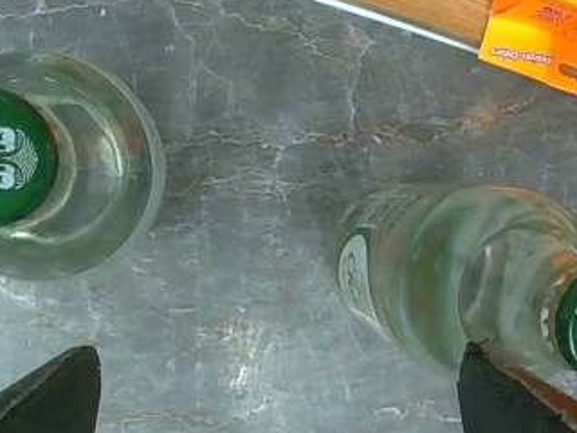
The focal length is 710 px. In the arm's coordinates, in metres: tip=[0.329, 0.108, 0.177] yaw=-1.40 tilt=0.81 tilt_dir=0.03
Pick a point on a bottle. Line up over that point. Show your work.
Bottle: at (35, 152)
Going straight down, the gripper lands at: (225, 290)
Gap right in the picture ≈ -0.047 m
Gap up in the picture ≈ 0.044 m
Picture right, in the arm's axes = (cos(yaw), sin(yaw)) = (cos(-1.40), sin(-1.40)) = (0.170, -0.985)
Picture up, in the arm's axes = (-sin(yaw), cos(yaw)) = (0.985, 0.170)
Move = gap right × picture right + gap up × picture up = -0.047 × (0.170, -0.985) + 0.044 × (0.985, 0.170) = (0.035, 0.054) m
Goal = tip + move = (0.329, 0.108) + (0.035, 0.054) = (0.364, 0.162) m
Length of the move = √(0.035² + 0.054²) = 0.064 m
Lined up before moving (within 0.02 m)? 0.064 ≥ 0.02, so no
